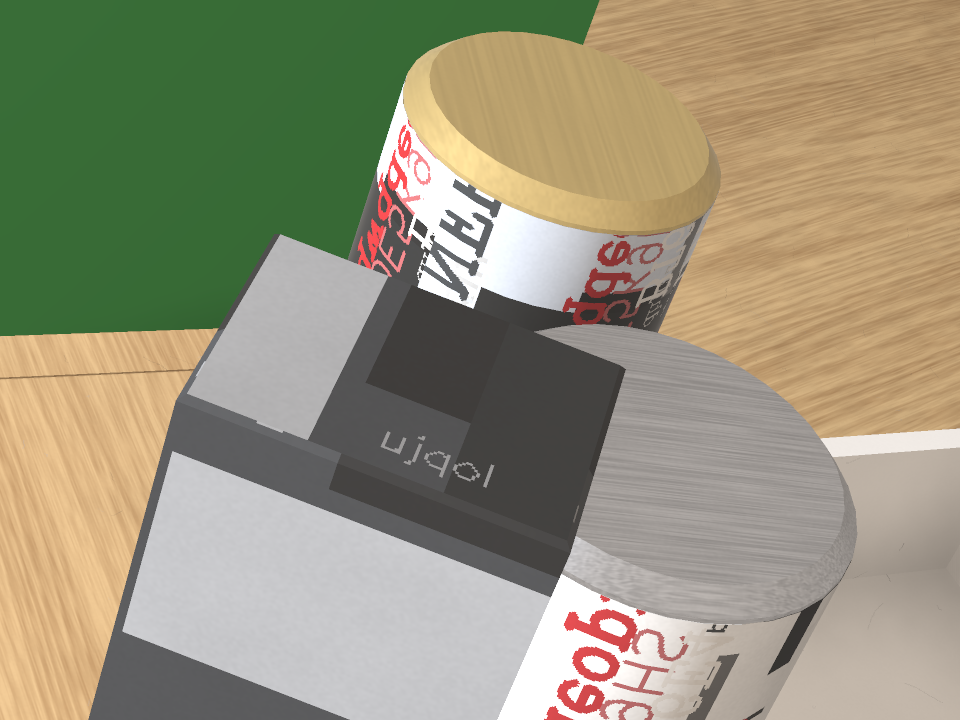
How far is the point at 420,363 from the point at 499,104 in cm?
18.8

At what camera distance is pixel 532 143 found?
1.381 ft

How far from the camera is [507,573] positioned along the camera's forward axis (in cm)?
23.5

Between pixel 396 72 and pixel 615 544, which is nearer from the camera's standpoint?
pixel 615 544

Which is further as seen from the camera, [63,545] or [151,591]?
[63,545]

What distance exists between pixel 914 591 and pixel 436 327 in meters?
0.460

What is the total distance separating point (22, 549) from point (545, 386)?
0.246 meters

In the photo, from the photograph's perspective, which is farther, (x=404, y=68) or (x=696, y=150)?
(x=404, y=68)

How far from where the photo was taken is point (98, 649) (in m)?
0.455

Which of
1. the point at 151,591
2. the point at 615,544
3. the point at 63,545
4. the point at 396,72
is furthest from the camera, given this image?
the point at 396,72

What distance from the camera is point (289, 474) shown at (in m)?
0.234

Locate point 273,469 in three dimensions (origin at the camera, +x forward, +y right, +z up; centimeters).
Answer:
(23.4, -2.2, -1.2)

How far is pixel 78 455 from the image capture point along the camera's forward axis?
498 millimetres

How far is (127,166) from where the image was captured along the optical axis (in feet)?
2.853

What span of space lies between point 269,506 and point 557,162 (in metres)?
0.193

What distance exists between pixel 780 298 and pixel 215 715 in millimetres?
2663

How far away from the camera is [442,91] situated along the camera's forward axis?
426mm

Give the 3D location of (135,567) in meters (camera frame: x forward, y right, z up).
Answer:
(0.246, -0.039, -0.023)

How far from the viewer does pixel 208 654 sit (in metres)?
0.251

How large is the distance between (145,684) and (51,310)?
65.5cm

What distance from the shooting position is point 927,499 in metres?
0.668

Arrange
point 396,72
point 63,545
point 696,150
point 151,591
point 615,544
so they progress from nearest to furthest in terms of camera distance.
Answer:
point 151,591, point 615,544, point 696,150, point 63,545, point 396,72

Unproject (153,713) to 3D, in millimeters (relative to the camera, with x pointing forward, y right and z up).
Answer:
(259, -38, -42)
